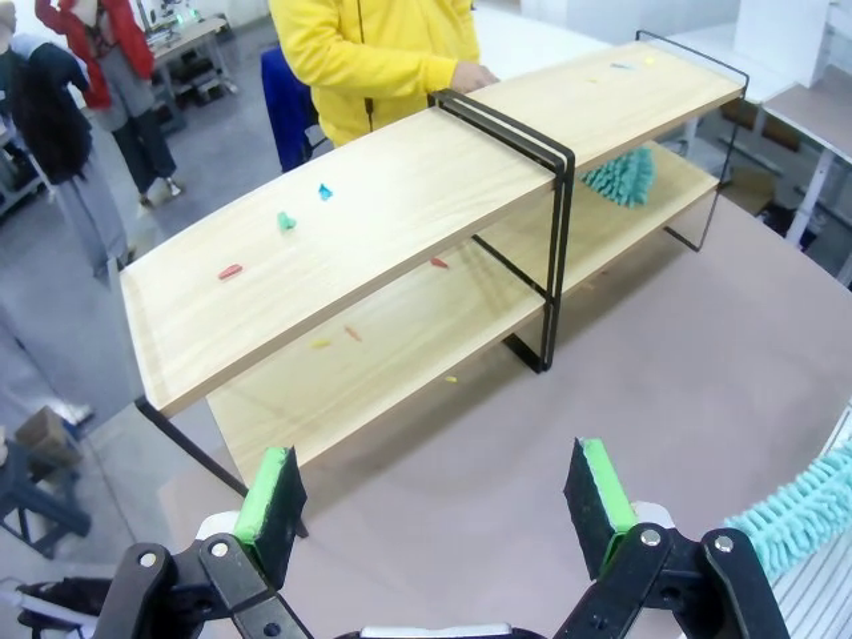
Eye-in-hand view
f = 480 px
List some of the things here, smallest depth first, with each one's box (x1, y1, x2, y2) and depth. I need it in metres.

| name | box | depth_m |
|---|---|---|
| blue small object | [582, 146, 656, 208] | 0.620 |
| dark stool | [0, 441, 91, 559] | 1.219 |
| blue chair | [261, 47, 318, 173] | 1.348 |
| cardboard box | [15, 407, 83, 467] | 1.369 |
| cardboard box | [722, 166, 776, 216] | 1.941 |

